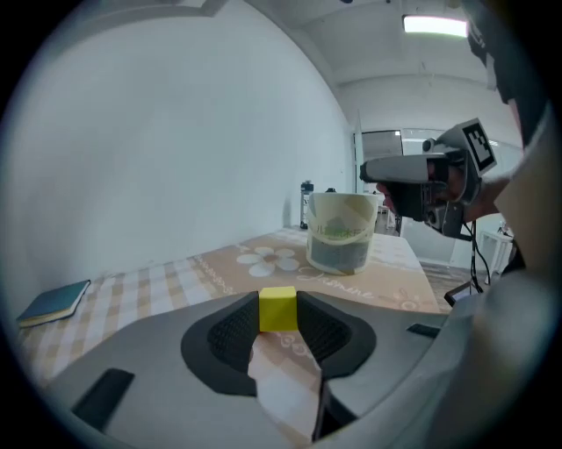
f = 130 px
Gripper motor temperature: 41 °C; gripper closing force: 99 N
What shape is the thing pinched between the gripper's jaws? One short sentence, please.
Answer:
It looks like a small cube or block.
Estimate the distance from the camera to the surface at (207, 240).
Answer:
The camera depth at the surface at (207, 240) is 16.6 inches.
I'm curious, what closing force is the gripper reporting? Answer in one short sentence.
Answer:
The gripper is reporting a closing force of 99 N.
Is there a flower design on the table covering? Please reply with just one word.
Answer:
Yes
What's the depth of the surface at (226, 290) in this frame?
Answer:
The distance from the camera to the surface at (226, 290) comes out to 9.4 inches.
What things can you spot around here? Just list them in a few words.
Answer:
Bucket, book, yellow block, tablecloth, grippers, ceiling light.
